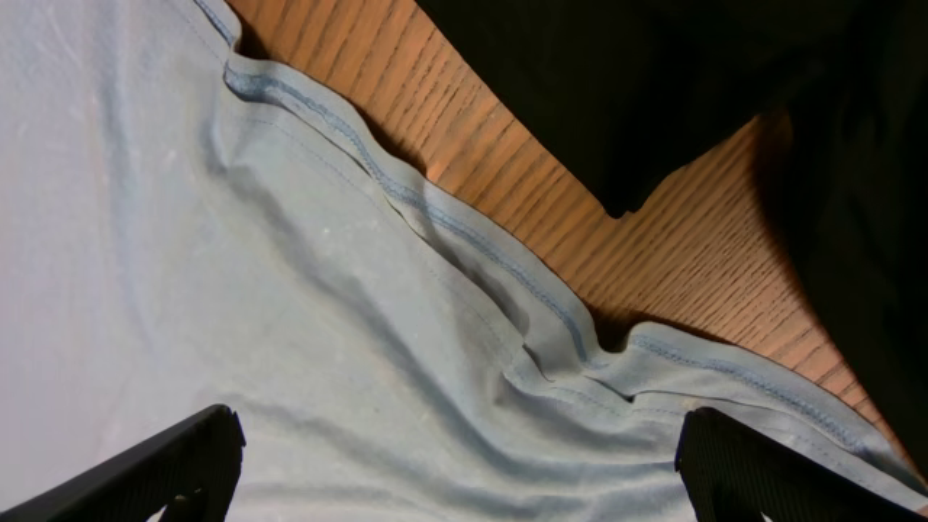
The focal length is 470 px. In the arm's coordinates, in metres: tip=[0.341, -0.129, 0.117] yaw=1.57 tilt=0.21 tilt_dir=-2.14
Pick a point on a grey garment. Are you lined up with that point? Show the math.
Grey garment: at (247, 268)
Where the gripper would land: (509, 251)
Error right in the image: about -0.133 m
Error up in the image: about -0.017 m
Image right, in the arm's axes = (cos(yaw), sin(yaw)) = (cos(1.57), sin(1.57)) = (0.001, 1.000)
Image up, in the arm's axes = (-sin(yaw), cos(yaw)) = (-1.000, 0.001)
Move = error right * image right + error up * image up = -0.133 * (0.001, 1.000) + (-0.017) * (-1.000, 0.001) = (0.017, -0.133) m
Goal = tip + move = (0.341, -0.129) + (0.017, -0.133) = (0.358, -0.262) m
Distance to move = sqrt(0.017^2 + (-0.133)^2) = 0.134 m
Lined up (within 0.02 m)? 0.134 >= 0.02, so no
